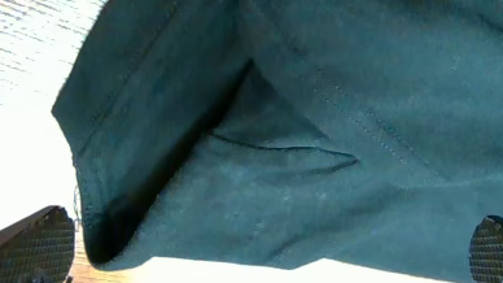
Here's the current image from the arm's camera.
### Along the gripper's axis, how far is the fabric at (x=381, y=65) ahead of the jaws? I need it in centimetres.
about 7.4 cm

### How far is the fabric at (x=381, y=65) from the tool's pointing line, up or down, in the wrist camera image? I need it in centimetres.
0.8 cm up

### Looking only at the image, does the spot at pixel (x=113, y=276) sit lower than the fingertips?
yes

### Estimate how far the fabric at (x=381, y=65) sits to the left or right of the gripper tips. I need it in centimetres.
4.0 cm to the right

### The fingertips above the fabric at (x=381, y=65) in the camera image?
no

